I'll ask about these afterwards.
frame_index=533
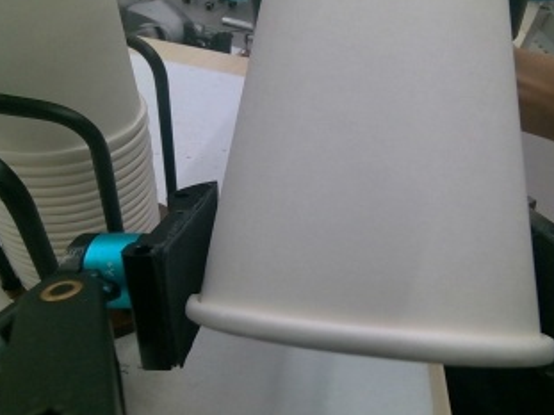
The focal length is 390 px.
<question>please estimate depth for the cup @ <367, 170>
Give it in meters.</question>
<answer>0.065 m</answer>
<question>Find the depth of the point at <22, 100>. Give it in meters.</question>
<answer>0.131 m</answer>
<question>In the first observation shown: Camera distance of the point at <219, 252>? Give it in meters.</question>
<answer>0.078 m</answer>
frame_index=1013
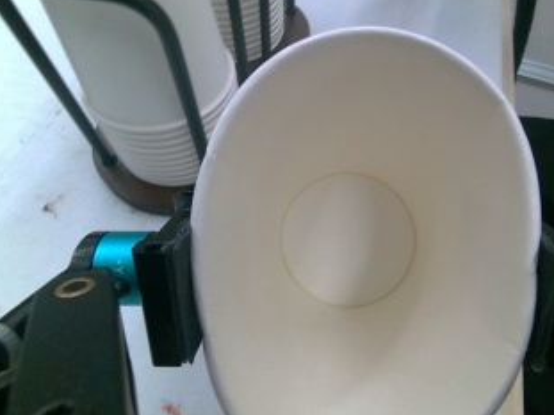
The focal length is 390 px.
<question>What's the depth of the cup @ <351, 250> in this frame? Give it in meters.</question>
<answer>0.150 m</answer>
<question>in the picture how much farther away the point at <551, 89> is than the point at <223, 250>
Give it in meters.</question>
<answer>1.059 m</answer>
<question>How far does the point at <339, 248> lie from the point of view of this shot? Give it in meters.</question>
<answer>0.151 m</answer>
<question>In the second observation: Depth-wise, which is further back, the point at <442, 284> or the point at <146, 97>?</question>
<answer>the point at <146, 97></answer>
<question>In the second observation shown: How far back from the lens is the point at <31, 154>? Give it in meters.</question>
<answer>0.254 m</answer>
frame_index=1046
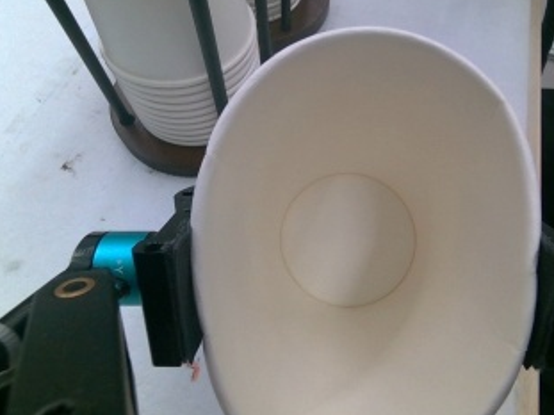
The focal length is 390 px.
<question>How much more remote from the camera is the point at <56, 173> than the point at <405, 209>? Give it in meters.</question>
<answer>0.094 m</answer>
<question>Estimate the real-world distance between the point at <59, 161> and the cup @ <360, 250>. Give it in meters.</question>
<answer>0.187 m</answer>
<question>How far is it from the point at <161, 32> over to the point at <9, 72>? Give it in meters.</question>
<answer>0.169 m</answer>
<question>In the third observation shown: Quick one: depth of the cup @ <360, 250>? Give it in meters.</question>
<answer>0.144 m</answer>
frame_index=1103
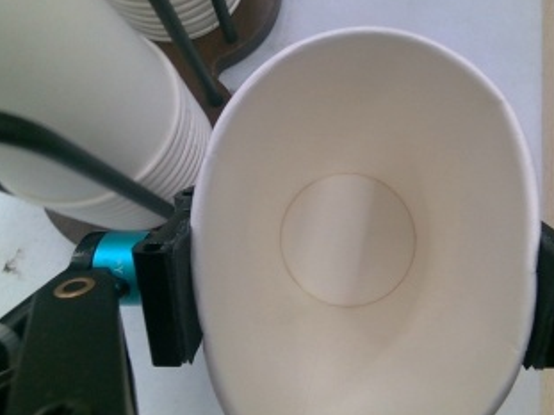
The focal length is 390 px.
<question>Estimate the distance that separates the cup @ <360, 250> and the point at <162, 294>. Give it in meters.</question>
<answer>0.088 m</answer>
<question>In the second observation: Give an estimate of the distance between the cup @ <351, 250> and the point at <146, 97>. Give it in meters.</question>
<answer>0.109 m</answer>
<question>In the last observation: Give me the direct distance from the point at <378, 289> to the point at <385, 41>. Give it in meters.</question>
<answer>0.090 m</answer>
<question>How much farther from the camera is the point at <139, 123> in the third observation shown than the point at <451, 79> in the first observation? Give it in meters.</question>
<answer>0.163 m</answer>
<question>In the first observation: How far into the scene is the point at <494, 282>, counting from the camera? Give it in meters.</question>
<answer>0.062 m</answer>
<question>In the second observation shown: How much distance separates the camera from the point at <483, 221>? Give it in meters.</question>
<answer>0.090 m</answer>
